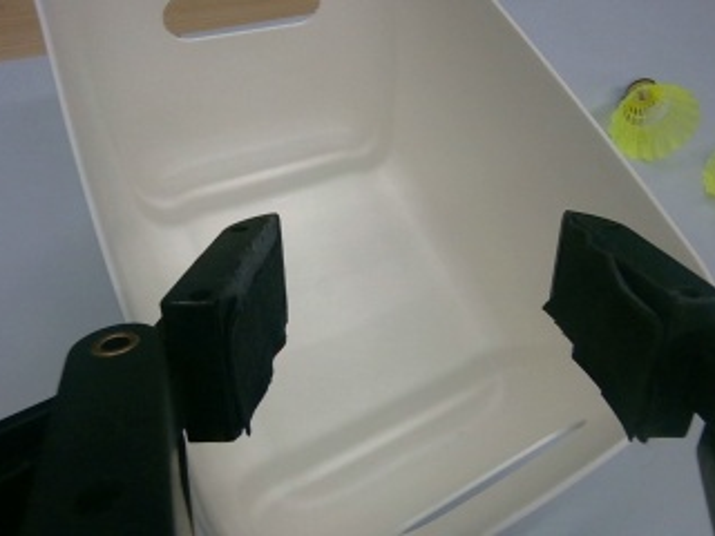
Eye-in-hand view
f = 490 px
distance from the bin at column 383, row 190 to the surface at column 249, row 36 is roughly 12.7 cm
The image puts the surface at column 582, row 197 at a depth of 20.8 cm.
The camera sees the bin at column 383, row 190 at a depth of 34.0 cm.
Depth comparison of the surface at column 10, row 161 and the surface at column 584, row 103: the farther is the surface at column 584, row 103.
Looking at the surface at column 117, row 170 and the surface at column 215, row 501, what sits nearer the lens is the surface at column 215, row 501.
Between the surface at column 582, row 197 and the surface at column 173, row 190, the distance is 23.9 cm.
